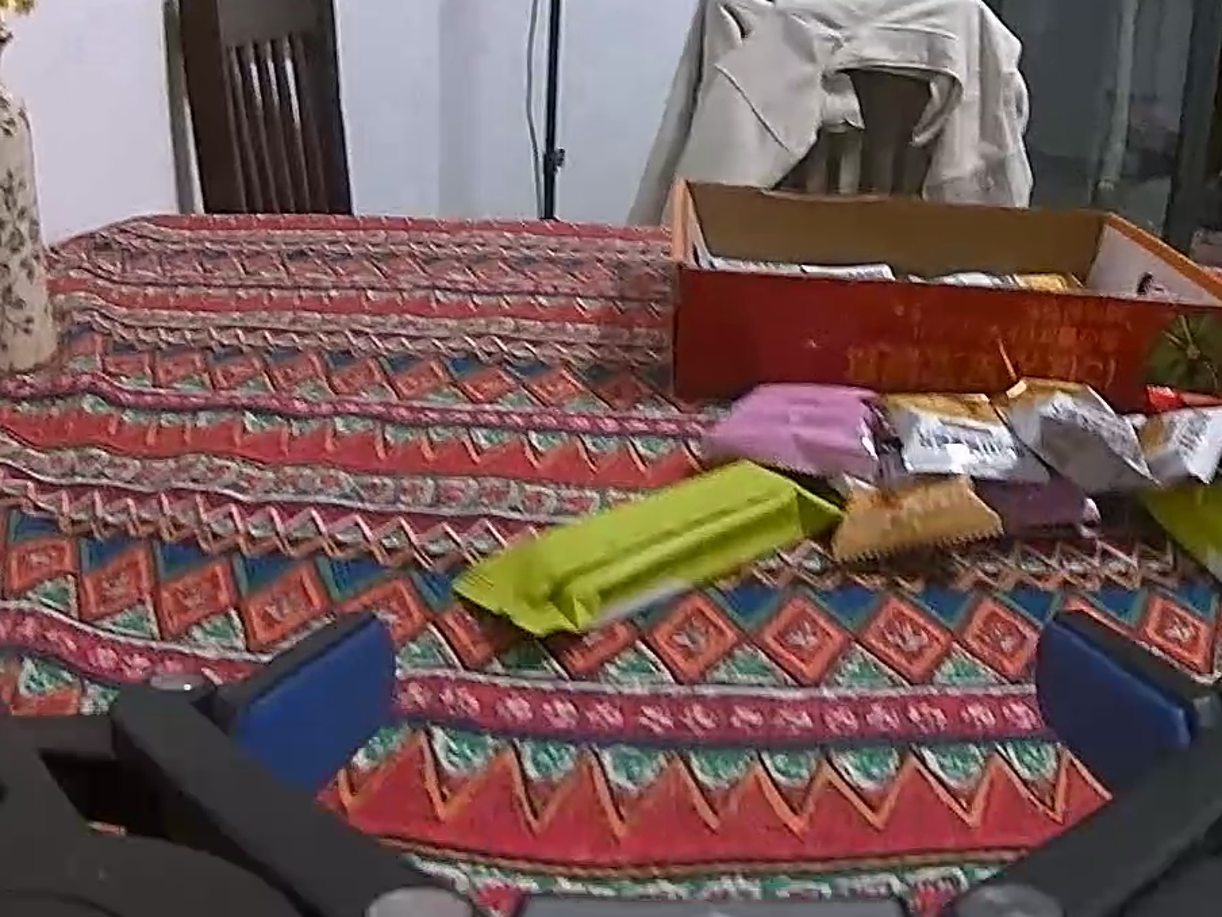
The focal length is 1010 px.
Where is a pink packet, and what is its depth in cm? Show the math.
Pixel: (781, 426)
Edge pixels: (720, 419), (876, 437)
Span in the image = √((876 - 720)² + (437 - 419)²) = 157 px
Real span ≈ 6.7 cm
Distance = focal length × real span / span in the image = 1010 × 6.7 / 157 = 43.1 cm
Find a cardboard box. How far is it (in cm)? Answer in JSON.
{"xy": [1149, 322], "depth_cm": 50.1}
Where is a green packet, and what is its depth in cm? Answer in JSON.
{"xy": [602, 567], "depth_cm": 33.1}
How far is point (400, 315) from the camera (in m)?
0.59
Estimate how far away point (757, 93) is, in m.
1.40
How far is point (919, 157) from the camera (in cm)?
144.7
